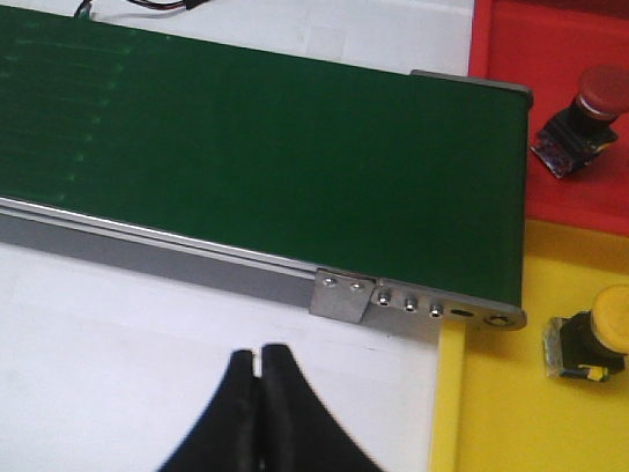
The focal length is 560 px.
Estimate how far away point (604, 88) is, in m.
0.35
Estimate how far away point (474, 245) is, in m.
0.32
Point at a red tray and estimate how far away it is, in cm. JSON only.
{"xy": [542, 29], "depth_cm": 48.4}
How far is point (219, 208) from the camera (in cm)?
33.3
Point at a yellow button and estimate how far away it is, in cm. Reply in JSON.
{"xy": [612, 302], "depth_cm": 29.3}
